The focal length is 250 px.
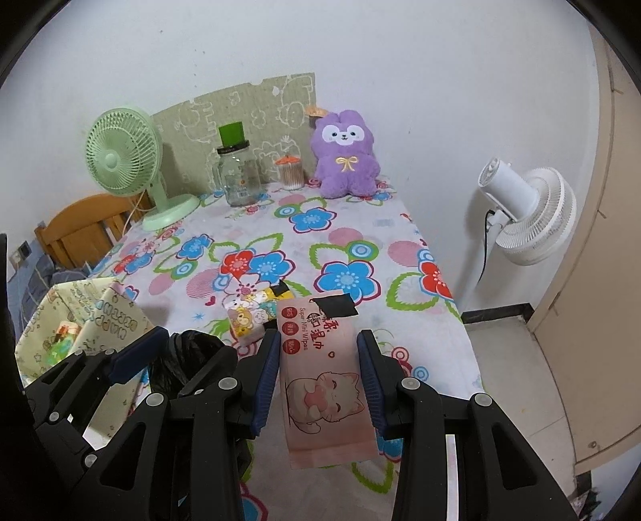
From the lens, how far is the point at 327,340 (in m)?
0.12

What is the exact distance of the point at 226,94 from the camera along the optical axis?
0.46m

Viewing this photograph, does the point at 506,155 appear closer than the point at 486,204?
Yes

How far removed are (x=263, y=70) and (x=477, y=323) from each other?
134.1 centimetres

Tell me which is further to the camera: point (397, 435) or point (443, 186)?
point (443, 186)

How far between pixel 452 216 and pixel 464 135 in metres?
0.26

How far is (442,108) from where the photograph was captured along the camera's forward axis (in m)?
0.47

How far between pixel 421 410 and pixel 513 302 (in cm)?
130.2

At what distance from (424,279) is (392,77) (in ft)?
1.64

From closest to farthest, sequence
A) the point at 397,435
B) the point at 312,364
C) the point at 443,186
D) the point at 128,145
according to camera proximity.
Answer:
the point at 397,435 < the point at 312,364 < the point at 128,145 < the point at 443,186

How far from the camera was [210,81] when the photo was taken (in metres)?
0.43

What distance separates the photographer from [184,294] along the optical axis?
31.4 cm

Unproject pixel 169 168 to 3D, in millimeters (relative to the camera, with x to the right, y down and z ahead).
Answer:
(-439, -314, 580)

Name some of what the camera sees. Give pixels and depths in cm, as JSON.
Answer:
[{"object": "pink wipes pack", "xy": [321, 361], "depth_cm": 11.2}]

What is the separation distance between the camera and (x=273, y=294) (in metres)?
0.26

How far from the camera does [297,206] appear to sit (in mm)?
481

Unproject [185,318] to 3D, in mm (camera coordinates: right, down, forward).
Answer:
(-170, 55, 279)

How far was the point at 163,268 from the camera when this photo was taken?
0.37 metres
